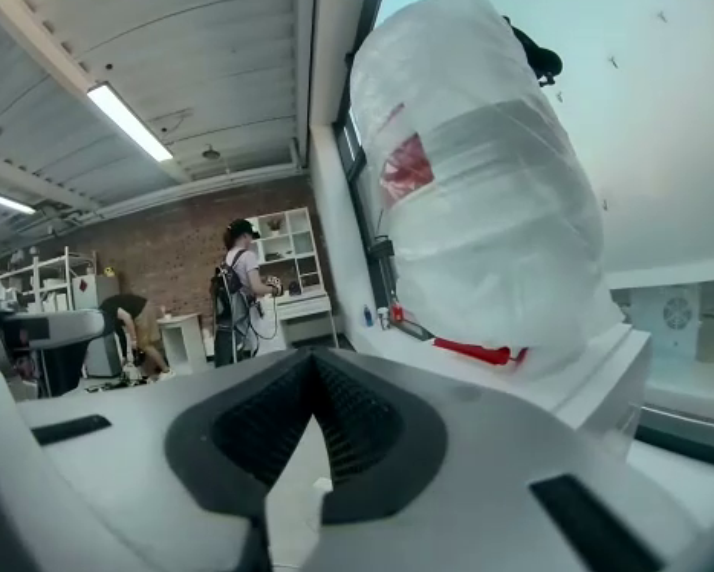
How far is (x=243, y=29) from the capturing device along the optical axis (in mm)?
938

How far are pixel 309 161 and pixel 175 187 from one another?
2014 mm

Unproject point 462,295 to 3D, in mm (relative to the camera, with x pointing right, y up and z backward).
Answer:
(106, -12, -232)

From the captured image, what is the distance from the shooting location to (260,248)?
2929 mm

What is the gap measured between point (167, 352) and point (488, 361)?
346.8cm

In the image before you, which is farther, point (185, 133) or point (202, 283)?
point (202, 283)

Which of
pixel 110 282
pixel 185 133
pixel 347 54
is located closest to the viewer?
pixel 347 54

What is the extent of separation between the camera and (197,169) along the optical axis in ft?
8.727

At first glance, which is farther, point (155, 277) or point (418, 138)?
point (155, 277)

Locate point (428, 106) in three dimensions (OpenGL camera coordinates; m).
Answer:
(0.080, 0.175, -0.189)

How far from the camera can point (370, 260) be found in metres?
2.362

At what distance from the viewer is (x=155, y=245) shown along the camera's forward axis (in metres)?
2.723

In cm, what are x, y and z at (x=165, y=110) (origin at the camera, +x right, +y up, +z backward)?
(-188.4, 170.9, -139.3)

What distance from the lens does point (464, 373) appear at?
26.3cm

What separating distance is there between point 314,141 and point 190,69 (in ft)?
4.779

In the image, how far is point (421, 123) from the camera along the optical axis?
0.201 metres

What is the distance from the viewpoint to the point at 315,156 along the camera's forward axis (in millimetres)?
2381

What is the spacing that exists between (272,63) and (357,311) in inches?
99.67

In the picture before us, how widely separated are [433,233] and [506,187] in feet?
0.271

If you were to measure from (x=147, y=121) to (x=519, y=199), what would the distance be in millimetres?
3045

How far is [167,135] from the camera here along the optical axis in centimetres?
173.7

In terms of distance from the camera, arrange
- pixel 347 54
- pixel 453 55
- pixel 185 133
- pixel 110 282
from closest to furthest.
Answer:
pixel 453 55
pixel 347 54
pixel 185 133
pixel 110 282

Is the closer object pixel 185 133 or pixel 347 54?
pixel 347 54
